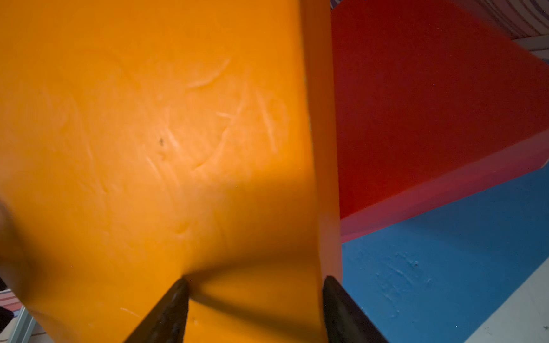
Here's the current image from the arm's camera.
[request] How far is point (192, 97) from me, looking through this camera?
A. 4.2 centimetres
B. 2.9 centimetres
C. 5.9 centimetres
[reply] C.
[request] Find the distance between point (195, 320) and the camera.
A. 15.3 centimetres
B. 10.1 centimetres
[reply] B.
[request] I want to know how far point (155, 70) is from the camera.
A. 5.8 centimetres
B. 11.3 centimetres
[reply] A.
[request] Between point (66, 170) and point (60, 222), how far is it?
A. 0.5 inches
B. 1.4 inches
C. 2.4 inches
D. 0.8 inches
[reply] B.
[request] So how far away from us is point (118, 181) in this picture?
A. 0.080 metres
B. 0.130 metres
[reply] A.
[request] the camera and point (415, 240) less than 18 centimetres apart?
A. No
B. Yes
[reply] A.
